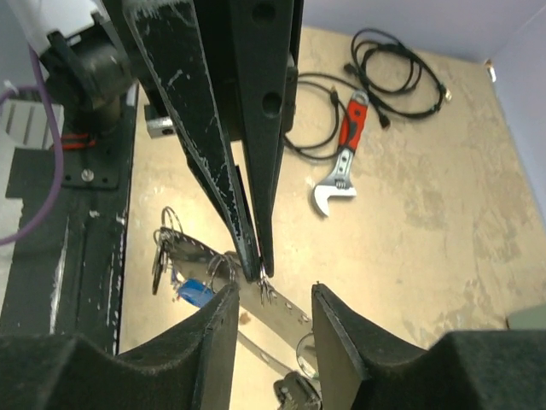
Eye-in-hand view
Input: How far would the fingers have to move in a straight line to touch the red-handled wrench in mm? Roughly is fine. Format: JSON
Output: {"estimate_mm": 412}
